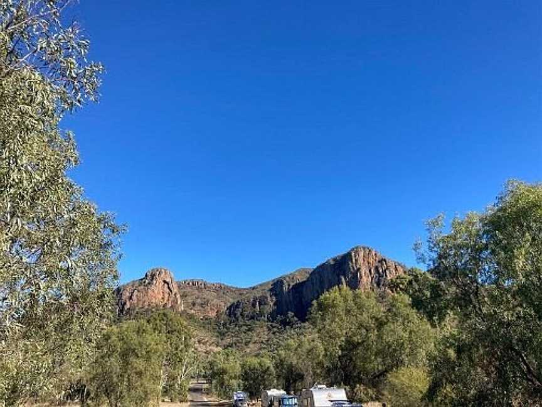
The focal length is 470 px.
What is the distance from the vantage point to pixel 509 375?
53.5 feet

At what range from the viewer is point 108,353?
39188 mm

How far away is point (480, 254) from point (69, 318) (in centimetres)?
1537

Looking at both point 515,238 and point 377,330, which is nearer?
point 515,238

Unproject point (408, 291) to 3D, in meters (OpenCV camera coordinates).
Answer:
(6.20, 3.99, 21.20)

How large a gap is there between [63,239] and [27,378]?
4432mm

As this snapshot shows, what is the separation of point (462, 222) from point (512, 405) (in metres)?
6.83

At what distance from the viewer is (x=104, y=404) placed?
3991 centimetres

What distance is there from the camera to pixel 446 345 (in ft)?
60.4

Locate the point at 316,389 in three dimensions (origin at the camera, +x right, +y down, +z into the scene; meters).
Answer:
(3.19, 13.03, 32.84)

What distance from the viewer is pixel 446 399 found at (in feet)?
64.5

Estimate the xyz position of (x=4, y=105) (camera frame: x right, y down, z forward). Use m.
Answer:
(-4.91, -1.81, 8.64)

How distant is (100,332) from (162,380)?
47177 millimetres

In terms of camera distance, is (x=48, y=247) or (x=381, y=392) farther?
(x=381, y=392)

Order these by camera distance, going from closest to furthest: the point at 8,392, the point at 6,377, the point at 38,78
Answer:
the point at 38,78
the point at 6,377
the point at 8,392

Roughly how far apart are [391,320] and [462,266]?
102 feet

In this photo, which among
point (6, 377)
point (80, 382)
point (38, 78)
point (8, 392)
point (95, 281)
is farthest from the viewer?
point (80, 382)

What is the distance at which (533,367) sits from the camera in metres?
15.6

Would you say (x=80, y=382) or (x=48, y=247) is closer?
(x=48, y=247)

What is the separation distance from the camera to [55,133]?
13.6m

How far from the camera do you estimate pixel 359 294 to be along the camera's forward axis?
2156 inches

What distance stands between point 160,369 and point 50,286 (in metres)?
41.1

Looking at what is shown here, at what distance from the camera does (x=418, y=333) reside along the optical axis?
144 ft
